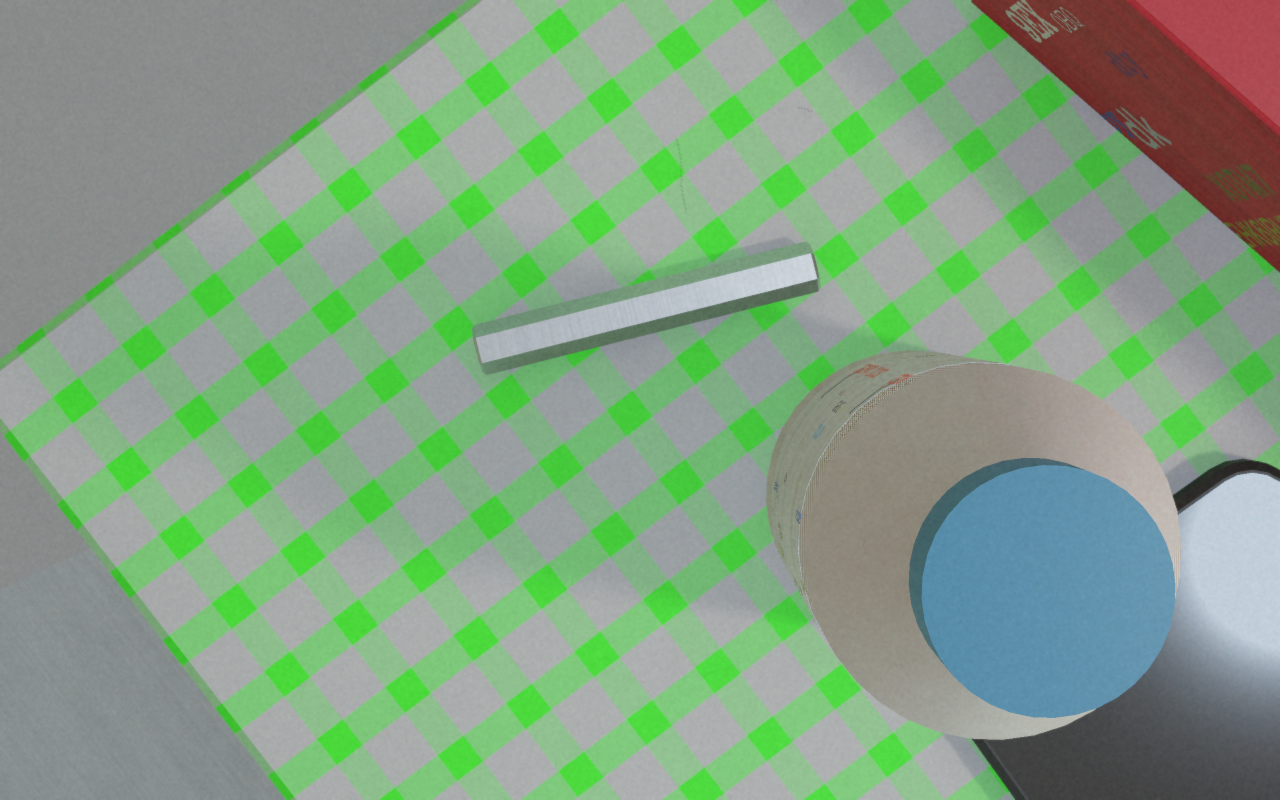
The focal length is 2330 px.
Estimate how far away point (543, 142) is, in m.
0.410
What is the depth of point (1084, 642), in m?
0.275
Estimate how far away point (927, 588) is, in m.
0.275
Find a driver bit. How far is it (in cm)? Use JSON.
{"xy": [646, 308], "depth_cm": 40.3}
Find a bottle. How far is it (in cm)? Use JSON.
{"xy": [976, 540], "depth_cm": 27.4}
